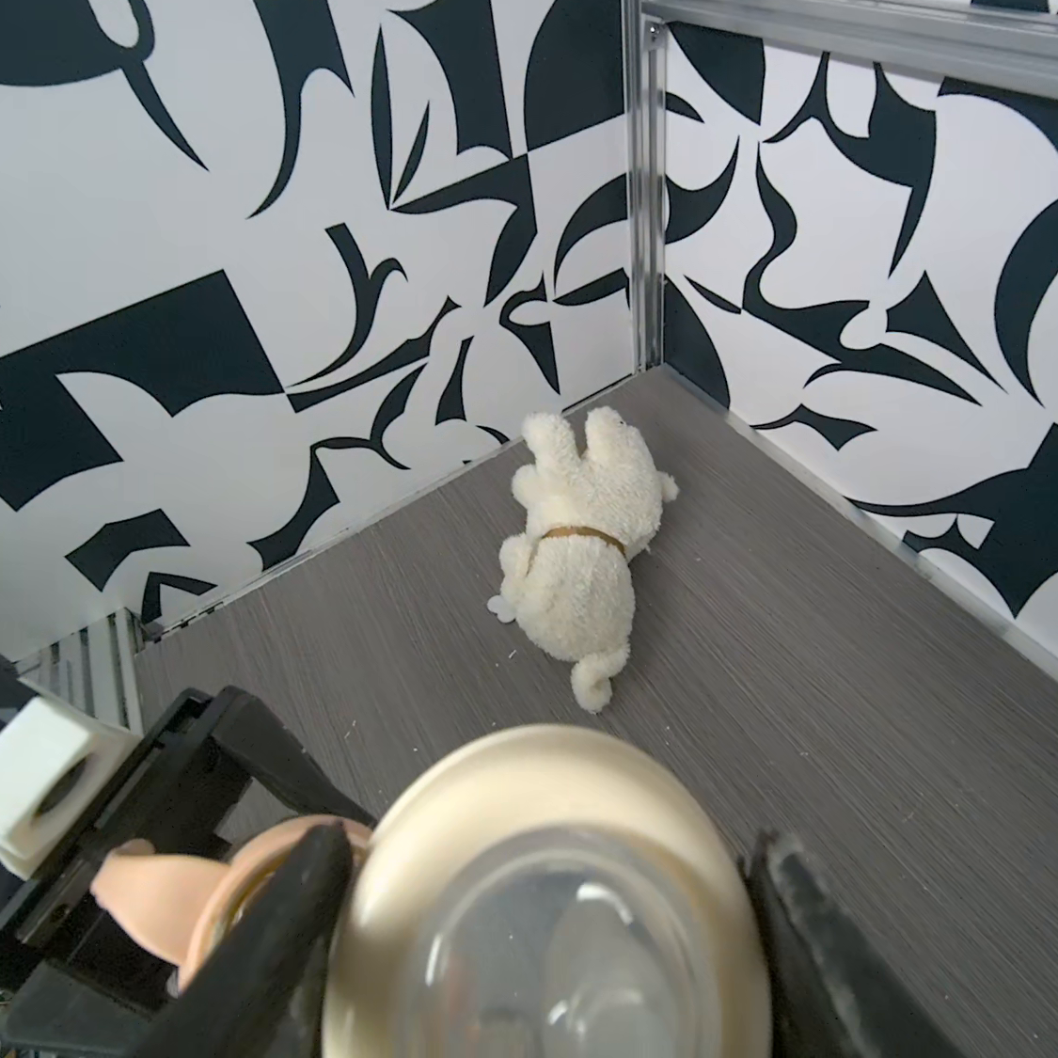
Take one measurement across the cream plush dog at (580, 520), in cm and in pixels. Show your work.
Actual span ≈ 23.3 cm
Edges: (542, 649), (614, 411)
Span in the image = √((614 − 542)² + (649 − 411)²) = 249 px
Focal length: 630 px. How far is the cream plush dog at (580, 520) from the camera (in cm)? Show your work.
Distance = focal length × actual span / span in the image = 630 × 23.3 / 249 = 59.0 cm
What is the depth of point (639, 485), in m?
0.62
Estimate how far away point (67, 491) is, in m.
0.61
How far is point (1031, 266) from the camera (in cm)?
46.0
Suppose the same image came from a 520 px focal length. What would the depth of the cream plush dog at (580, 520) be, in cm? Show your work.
Distance = focal length × actual span / span in the image = 520 × 23.3 / 249 = 48.7 cm
